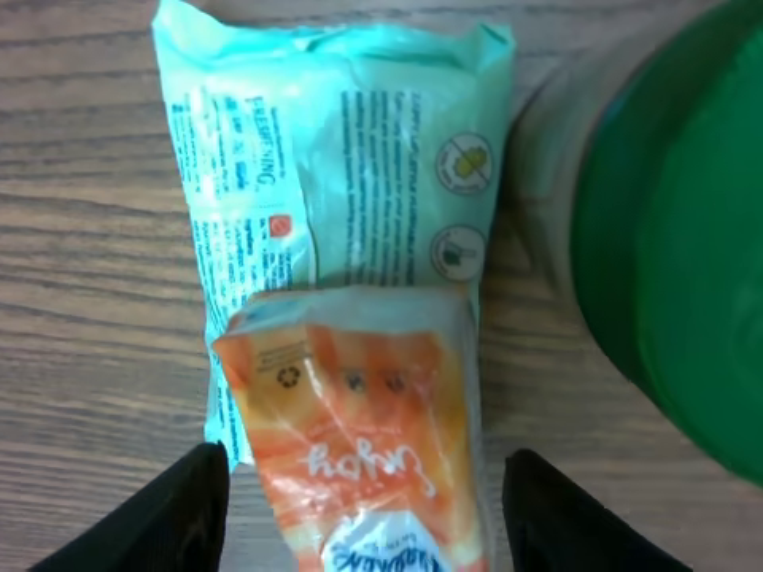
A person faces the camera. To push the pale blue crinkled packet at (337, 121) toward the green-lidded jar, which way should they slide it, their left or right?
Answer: Left
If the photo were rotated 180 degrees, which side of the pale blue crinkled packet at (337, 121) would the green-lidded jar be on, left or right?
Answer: Left
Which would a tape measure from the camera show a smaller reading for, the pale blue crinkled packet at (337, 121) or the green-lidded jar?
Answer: The green-lidded jar
